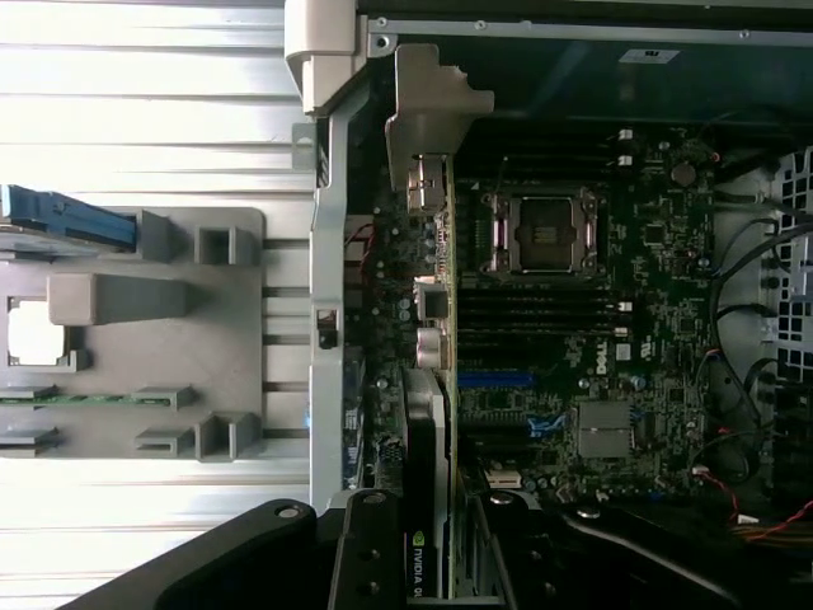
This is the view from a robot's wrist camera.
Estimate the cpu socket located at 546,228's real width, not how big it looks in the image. around 8 cm
